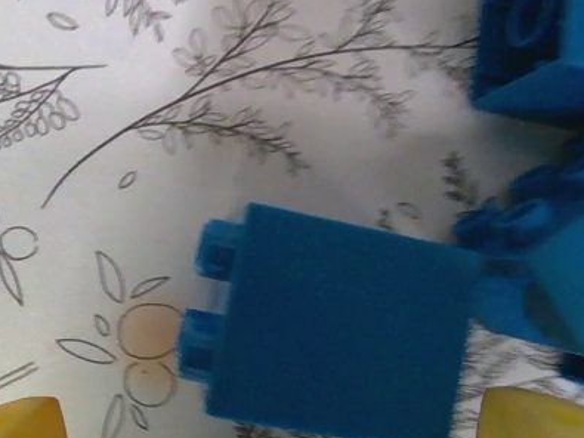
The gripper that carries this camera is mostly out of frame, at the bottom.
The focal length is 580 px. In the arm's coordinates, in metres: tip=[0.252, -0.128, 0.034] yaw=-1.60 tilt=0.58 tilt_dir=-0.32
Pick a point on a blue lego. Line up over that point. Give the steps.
Blue lego: pixel (336, 339)
Where the gripper would land: (271, 421)
Error right in the image ≈ 0.008 m
Error up in the image ≈ 0.014 m
Image right, in the arm's axes = (cos(yaw), sin(yaw)) = (cos(-1.60), sin(-1.60)) = (-0.029, -1.000)
Image up, in the arm's axes = (-sin(yaw), cos(yaw)) = (1.000, -0.029)
Move = error right · image right + error up · image up = 0.008 · (-0.029, -1.000) + 0.014 · (1.000, -0.029) = (0.014, -0.008) m
Goal = tip + move = (0.252, -0.128) + (0.014, -0.008) = (0.266, -0.136) m
Distance to move = √(0.014² + (-0.008)²) = 0.016 m
Lined up before the move (within 0.02 m)? 0.016 < 0.02, so yes
